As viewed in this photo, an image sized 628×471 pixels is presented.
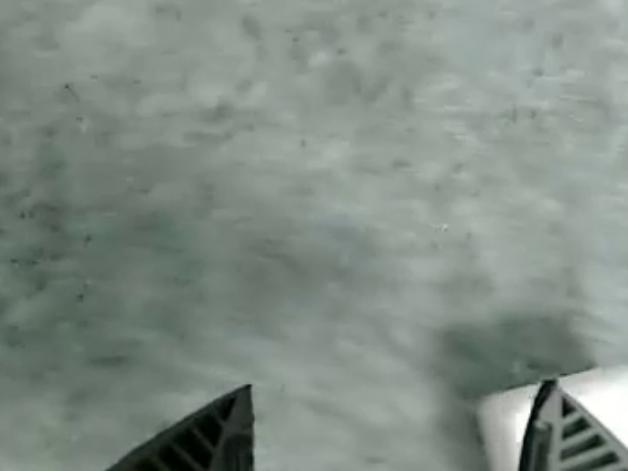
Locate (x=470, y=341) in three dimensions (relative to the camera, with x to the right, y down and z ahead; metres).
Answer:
(0.031, 0.021, 0.162)

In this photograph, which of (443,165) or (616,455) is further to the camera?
(443,165)

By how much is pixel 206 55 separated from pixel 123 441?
0.263 ft

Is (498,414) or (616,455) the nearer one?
(616,455)

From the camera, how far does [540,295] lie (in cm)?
16.5

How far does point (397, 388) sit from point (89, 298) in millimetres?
64

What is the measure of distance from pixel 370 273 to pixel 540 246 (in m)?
0.035

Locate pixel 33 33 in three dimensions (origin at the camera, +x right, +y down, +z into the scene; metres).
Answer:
(-0.058, -0.041, 0.171)

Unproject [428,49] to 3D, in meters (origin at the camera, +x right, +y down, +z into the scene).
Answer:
(0.024, -0.038, 0.174)

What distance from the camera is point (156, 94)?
170mm

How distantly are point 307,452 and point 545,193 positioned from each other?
0.071 meters

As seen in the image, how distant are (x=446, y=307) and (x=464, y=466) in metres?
0.031

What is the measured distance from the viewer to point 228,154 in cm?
16.8

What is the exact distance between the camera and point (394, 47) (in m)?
0.174

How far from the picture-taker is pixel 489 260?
6.53 inches

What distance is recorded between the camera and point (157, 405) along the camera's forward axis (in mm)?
158

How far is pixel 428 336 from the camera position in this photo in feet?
0.533

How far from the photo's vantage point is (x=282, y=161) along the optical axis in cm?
16.8

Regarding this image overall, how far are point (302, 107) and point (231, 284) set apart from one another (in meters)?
0.039

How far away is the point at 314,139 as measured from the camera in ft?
0.555
